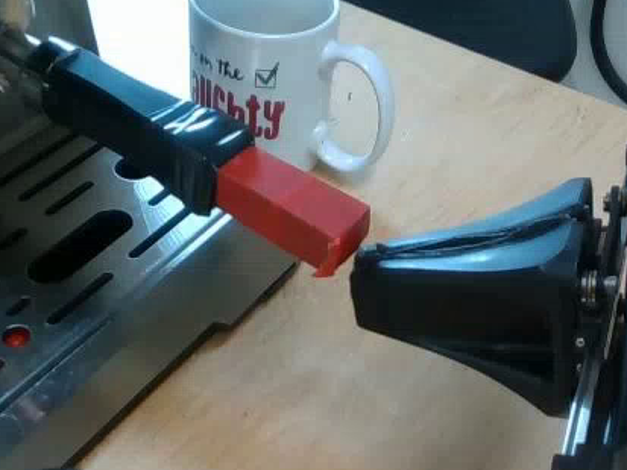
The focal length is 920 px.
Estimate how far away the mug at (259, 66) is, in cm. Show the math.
Physical size ≈ 10.3 cm
Endpoints: (192, 66), (383, 66)
Size in pixels = 383 - 192 = 191 px
Distance from the camera = focal length * physical size / size in pixels = 920 * 10.3 / 191 = 49.6 cm
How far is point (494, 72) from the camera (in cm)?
64.4
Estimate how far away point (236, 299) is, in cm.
42.8
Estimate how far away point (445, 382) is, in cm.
44.1
